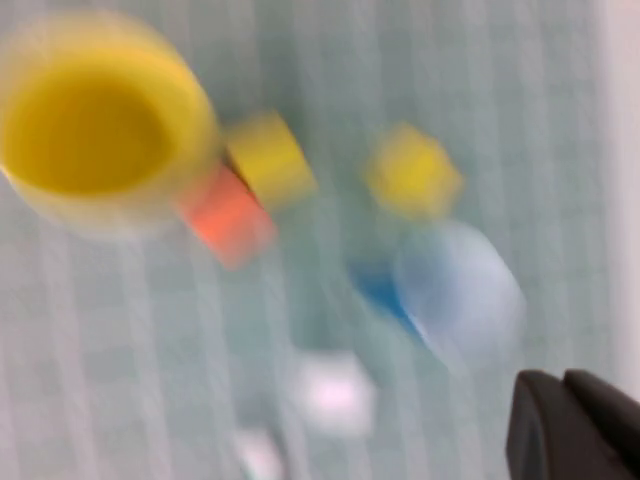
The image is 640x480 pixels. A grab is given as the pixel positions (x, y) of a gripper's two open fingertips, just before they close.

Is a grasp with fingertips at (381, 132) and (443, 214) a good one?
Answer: Yes

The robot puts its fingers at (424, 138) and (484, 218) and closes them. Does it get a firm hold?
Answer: No

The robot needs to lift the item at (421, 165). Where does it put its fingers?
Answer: [[401, 129], [419, 224]]

